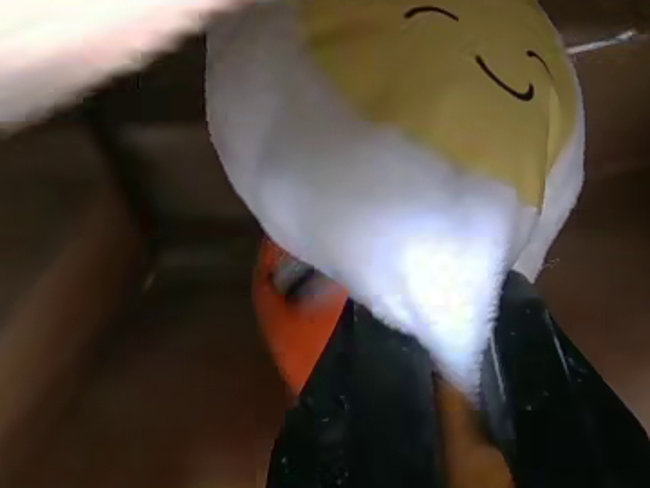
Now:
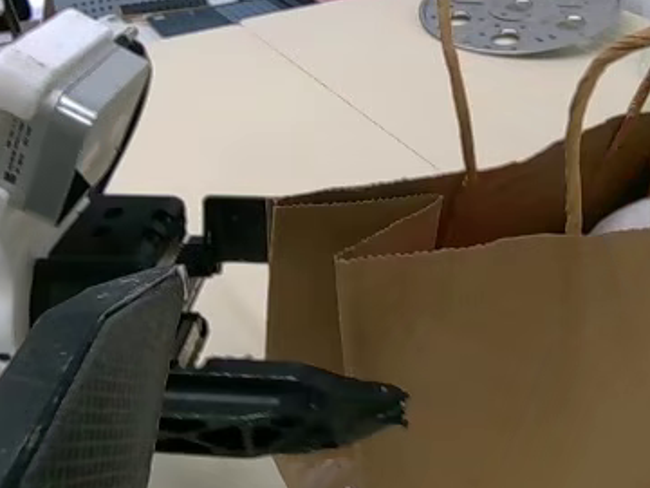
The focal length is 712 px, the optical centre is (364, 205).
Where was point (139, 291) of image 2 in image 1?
on the gripper
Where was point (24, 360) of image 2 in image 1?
on the gripper
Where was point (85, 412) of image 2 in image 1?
on the gripper
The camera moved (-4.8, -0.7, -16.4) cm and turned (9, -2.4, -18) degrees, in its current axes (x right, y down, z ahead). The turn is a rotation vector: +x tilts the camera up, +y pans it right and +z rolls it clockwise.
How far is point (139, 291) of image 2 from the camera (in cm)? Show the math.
Same point in image 1: it moves with the camera, so can't triangulate
Estimated depth ~ 8.6 cm
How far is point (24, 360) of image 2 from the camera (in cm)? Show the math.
Same point in image 1: it moves with the camera, so can't triangulate
Estimated depth ~ 7.0 cm
